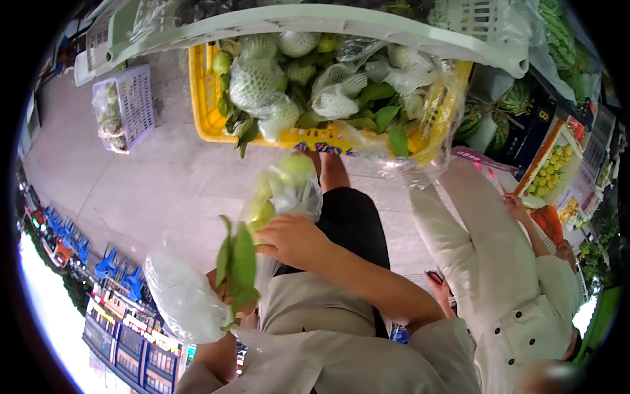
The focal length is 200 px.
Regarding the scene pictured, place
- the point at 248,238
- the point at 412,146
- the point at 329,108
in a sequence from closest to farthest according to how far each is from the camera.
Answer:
1. the point at 248,238
2. the point at 329,108
3. the point at 412,146

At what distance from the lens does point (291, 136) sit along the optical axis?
46.9 cm

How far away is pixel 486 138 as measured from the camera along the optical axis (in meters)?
0.506

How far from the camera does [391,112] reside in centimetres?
45.2

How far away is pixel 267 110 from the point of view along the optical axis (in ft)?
1.225

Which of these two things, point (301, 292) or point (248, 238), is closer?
point (248, 238)

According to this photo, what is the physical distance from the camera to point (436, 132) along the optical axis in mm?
412

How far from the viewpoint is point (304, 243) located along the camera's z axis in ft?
1.128

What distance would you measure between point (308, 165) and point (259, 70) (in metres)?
0.227

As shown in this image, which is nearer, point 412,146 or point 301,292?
point 301,292

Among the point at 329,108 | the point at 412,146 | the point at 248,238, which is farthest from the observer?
the point at 412,146

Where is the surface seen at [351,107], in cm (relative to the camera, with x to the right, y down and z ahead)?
(6.2, -20.6, 42.8)

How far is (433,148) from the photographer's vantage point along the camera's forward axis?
16.91 inches

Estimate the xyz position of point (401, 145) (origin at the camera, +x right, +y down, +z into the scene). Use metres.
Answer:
(0.172, -0.117, 0.417)

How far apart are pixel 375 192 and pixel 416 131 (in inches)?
32.74

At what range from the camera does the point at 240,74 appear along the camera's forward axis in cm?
29.6

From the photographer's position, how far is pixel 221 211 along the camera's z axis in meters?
1.416

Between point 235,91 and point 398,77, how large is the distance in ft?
1.198

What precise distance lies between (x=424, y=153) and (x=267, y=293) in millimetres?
506

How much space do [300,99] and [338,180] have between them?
1.243 feet

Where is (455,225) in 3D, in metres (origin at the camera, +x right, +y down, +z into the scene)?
(0.484, 0.100, 0.628)

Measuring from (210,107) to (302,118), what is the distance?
0.247 metres
